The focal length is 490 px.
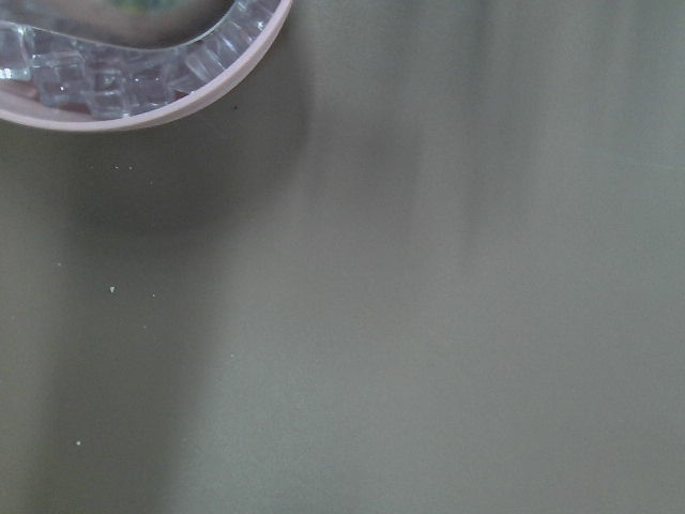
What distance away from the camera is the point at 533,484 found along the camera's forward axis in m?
0.327

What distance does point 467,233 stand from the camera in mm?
316

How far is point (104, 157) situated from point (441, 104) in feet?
0.692

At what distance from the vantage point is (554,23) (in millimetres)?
312

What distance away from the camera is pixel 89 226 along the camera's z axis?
30.5cm

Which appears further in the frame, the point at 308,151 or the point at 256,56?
the point at 308,151

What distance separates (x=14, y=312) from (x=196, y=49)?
20.2cm

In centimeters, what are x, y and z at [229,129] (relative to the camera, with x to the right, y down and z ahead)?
(-7.1, -7.8, 30.6)

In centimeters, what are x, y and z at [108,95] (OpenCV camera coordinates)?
(-12.1, -8.2, 25.4)

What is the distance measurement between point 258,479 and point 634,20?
1.245ft

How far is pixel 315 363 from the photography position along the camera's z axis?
31.6 cm

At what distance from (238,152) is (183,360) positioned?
135 mm

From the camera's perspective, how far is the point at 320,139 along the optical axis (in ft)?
1.013

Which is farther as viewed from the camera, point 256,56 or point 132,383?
point 132,383

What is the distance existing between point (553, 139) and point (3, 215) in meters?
0.346

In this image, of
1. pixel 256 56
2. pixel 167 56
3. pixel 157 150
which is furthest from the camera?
pixel 157 150

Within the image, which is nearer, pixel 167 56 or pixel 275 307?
pixel 167 56

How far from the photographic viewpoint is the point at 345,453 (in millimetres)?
320

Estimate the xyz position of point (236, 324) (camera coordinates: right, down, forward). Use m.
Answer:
(-0.068, 0.044, 0.312)

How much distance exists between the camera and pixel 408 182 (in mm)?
313

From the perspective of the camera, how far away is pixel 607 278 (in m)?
0.322

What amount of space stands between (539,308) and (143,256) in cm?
25.4

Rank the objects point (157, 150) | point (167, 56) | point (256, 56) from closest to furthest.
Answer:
point (256, 56), point (167, 56), point (157, 150)
